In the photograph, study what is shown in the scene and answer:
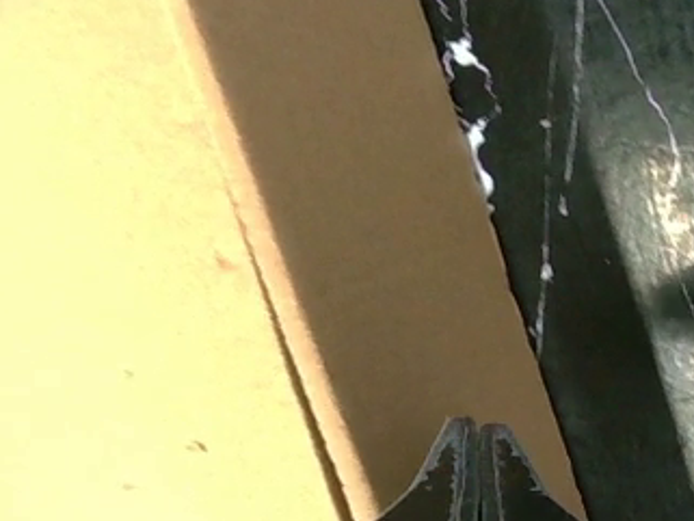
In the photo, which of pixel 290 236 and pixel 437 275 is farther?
pixel 437 275

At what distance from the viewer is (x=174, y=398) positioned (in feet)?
0.536

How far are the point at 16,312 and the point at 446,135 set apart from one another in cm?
10.2

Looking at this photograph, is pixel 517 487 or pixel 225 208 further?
pixel 225 208

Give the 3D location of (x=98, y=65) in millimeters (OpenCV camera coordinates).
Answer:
(-41, -32, 153)

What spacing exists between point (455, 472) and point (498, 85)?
9.2 cm

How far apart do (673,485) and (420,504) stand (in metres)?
0.092

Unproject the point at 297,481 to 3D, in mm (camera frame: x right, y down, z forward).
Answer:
(-8, 38, 145)

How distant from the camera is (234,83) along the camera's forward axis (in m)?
0.139

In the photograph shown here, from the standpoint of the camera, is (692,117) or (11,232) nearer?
(692,117)

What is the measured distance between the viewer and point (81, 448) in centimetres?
19.5

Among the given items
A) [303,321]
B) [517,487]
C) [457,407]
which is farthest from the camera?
[457,407]

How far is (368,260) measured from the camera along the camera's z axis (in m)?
0.150

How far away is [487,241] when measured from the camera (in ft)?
0.592

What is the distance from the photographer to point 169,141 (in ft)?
0.478

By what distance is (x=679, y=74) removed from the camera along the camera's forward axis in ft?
0.488

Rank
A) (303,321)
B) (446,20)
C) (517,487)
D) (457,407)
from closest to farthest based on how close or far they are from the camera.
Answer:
(517,487) < (303,321) < (457,407) < (446,20)

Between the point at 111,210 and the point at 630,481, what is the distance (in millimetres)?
118

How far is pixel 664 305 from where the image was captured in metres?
0.161

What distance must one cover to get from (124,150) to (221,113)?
0.025 metres

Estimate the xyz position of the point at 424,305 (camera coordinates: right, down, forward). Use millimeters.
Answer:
(15, 9, 158)

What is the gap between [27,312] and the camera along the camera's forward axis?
0.637ft

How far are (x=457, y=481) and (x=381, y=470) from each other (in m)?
0.033
